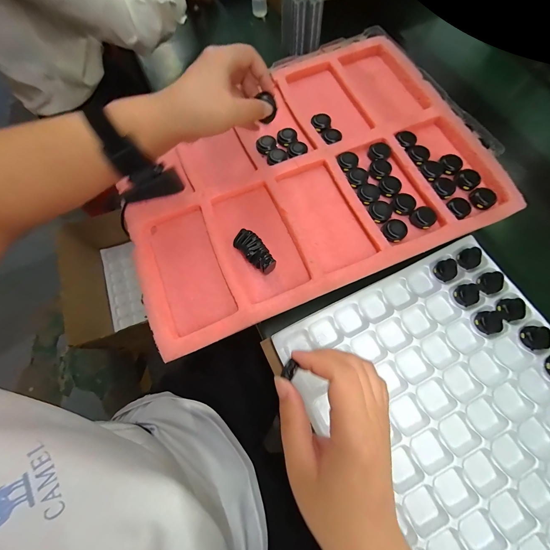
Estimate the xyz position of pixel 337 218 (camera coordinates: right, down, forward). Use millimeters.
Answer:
(84, -77, 336)

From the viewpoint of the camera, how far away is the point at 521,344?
34.3 centimetres

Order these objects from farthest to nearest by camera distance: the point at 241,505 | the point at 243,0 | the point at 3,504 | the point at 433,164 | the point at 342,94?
the point at 243,0 → the point at 342,94 → the point at 433,164 → the point at 241,505 → the point at 3,504

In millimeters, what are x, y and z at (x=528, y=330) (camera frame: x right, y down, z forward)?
(351, 77, 342)

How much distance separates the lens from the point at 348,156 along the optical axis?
0.361 meters

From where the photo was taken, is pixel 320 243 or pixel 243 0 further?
pixel 243 0

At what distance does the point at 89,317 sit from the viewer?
3.852 ft

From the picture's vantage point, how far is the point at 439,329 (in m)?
0.347

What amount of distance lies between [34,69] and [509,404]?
1053 mm

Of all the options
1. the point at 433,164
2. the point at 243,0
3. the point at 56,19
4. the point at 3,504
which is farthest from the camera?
the point at 243,0

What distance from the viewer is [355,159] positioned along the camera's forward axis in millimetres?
360

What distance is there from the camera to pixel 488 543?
10.86 inches

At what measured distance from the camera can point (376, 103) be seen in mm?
385

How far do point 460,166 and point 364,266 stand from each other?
0.689 feet

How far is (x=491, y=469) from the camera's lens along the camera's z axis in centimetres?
30.1

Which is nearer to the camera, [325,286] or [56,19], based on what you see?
[325,286]

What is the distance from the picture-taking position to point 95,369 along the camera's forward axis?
1007mm

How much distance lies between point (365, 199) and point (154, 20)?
51.4 cm

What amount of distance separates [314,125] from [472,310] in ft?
1.189

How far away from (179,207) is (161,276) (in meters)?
0.103

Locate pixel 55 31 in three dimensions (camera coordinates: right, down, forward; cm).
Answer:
(-45.6, -50.6, 51.0)

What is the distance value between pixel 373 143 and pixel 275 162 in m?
0.147
